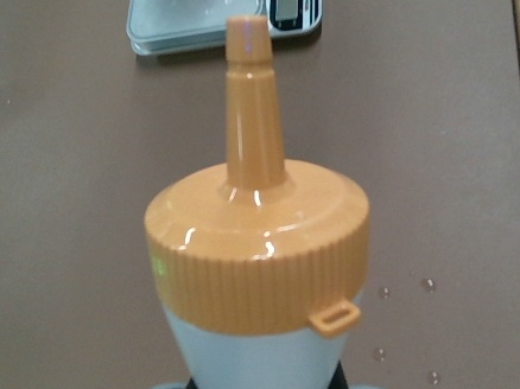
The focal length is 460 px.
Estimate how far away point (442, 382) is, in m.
0.345
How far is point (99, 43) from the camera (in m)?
0.517
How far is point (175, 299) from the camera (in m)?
0.088
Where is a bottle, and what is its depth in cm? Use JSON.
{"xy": [258, 238], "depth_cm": 8.3}
